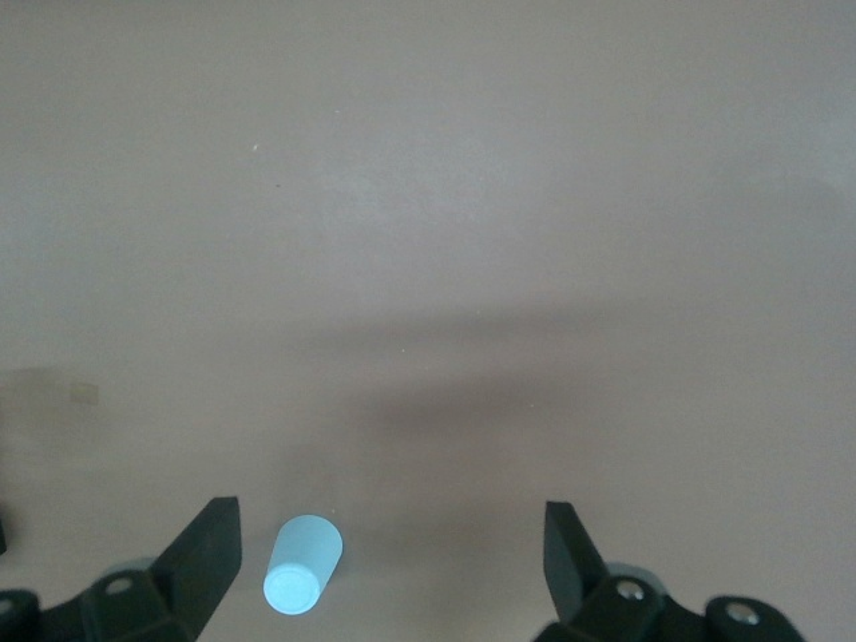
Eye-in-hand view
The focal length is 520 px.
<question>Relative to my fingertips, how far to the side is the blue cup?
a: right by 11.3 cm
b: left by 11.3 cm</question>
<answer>b</answer>
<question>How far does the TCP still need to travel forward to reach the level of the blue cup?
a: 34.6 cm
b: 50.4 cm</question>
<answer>a</answer>
